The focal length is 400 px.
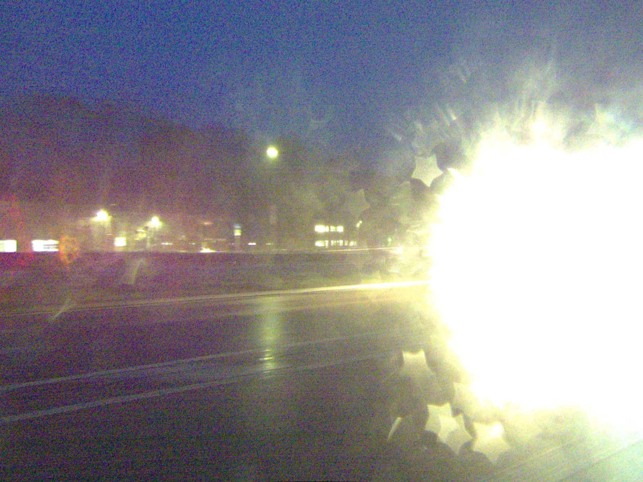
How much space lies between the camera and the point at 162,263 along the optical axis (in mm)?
14453

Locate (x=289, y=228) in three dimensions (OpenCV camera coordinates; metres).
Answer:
(-4.10, -1.56, 51.82)

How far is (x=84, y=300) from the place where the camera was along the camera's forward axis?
8952 millimetres

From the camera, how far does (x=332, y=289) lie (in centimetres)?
1264

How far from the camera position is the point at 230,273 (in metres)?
12.7

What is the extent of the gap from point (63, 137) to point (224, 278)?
34617 mm

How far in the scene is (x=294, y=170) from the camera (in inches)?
2209

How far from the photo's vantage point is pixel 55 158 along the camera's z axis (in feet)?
122

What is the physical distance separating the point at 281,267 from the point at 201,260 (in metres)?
3.60

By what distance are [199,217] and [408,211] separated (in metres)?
41.9

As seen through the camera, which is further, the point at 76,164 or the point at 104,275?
the point at 76,164

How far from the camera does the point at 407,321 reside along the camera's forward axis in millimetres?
7597

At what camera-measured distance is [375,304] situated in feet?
31.5

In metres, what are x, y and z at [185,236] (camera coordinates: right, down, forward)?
(-14.88, -0.42, 43.38)

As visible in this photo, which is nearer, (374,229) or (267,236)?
(267,236)

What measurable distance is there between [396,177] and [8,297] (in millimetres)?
75896

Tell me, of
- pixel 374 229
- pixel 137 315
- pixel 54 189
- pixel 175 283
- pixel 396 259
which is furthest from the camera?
pixel 374 229

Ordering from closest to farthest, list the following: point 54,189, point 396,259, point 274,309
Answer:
point 274,309 < point 396,259 < point 54,189

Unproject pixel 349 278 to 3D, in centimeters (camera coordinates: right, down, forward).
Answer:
(99, 128, 1386)

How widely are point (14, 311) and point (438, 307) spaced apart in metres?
9.31

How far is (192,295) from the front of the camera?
1045cm

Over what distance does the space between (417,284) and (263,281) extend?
605cm
